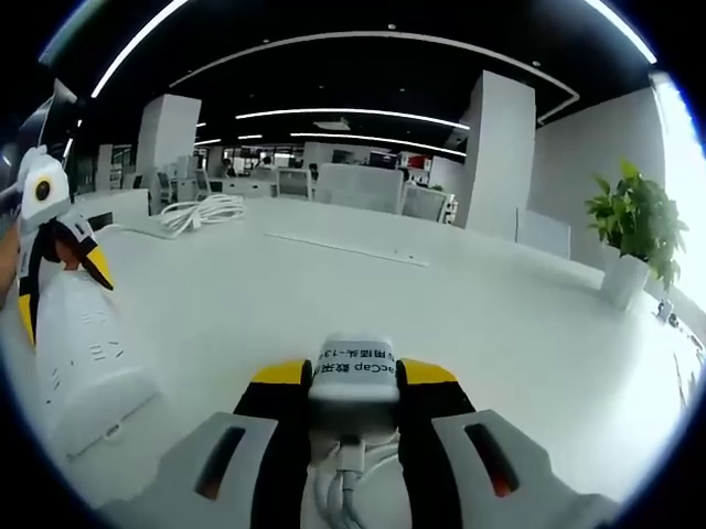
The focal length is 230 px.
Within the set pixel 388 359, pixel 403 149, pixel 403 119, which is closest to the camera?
pixel 388 359

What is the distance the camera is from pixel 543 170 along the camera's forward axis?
2.029 metres

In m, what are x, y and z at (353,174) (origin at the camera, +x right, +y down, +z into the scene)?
(-0.003, -0.470, 1.120)

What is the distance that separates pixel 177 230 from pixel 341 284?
1.121 ft

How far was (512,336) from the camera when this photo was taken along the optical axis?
0.185 metres

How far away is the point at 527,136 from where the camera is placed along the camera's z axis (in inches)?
57.69

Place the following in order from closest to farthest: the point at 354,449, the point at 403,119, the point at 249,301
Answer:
1. the point at 354,449
2. the point at 249,301
3. the point at 403,119

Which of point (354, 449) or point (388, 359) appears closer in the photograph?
point (354, 449)

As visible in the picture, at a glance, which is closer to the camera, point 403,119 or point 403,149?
point 403,119

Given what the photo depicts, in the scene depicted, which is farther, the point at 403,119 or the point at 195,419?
the point at 403,119

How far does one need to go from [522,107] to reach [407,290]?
7.993 feet

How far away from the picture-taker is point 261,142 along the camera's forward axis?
4.282 meters

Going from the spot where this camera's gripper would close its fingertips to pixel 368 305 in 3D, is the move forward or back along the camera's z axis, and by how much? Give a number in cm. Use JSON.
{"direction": "forward", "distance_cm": 9.1}

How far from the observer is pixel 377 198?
1103 mm

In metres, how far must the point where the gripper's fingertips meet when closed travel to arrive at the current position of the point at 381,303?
0.101

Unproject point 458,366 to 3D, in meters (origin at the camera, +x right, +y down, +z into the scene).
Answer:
(0.076, 0.072, 0.148)

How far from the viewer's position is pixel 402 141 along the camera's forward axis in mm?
4381

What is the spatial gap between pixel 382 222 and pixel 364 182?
20.62 inches

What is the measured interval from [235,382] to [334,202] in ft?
3.665

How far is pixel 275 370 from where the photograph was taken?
90mm

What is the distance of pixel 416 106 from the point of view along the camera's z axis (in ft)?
10.496

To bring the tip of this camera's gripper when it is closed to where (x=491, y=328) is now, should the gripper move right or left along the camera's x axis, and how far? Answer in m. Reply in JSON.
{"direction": "right", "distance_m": 0.124}

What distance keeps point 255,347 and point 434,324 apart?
0.494 ft

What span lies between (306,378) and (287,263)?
21.5 cm

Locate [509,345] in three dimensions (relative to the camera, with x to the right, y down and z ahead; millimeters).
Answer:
(142, 72, 172)

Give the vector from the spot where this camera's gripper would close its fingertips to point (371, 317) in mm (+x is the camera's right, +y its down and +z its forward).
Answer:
(3, -12, 71)

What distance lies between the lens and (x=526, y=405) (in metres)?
0.106
